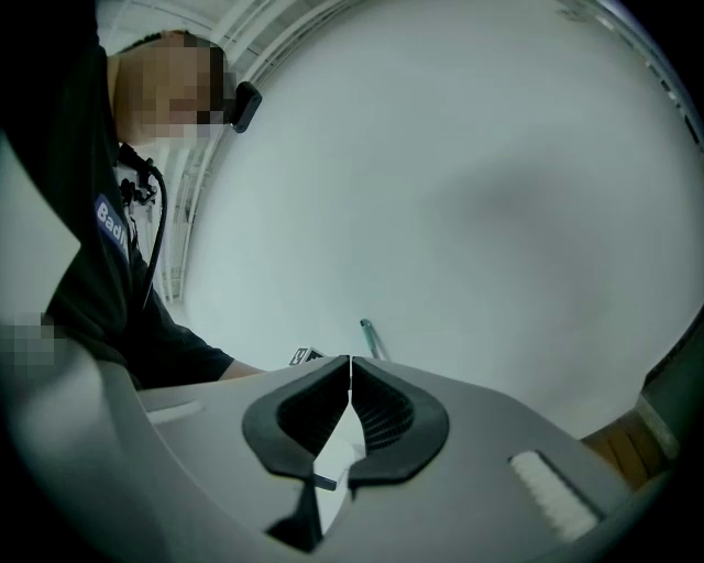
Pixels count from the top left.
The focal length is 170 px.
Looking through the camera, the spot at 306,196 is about 22.5 inches away.
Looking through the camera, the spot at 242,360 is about 46.2 inches away.
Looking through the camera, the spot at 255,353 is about 39.0 inches away.
